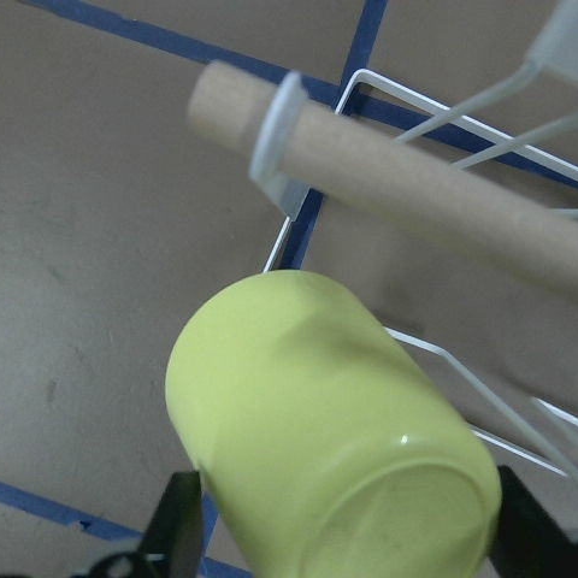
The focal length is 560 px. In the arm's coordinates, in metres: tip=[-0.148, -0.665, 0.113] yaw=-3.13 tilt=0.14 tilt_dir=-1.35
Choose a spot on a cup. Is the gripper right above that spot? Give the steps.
Cup: pixel (318, 422)
Going straight down, the gripper lands at: (337, 490)
Error right in the image ≈ -0.005 m
Error up in the image ≈ 0.029 m
Image right, in the arm's axes = (cos(yaw), sin(yaw)) = (cos(-3.13), sin(-3.13)) = (-1.000, -0.012)
Image up, in the arm's axes = (-sin(yaw), cos(yaw)) = (0.012, -1.000)
Move = error right · image right + error up · image up = -0.005 · (-1.000, -0.012) + 0.029 · (0.012, -1.000) = (0.005, -0.029) m
Goal = tip + move = (-0.148, -0.665) + (0.005, -0.029) = (-0.143, -0.694) m
Distance to move = √(0.005² + (-0.029)²) = 0.029 m
Lined up (within 0.02 m)? 0.029 ≥ 0.02, so no
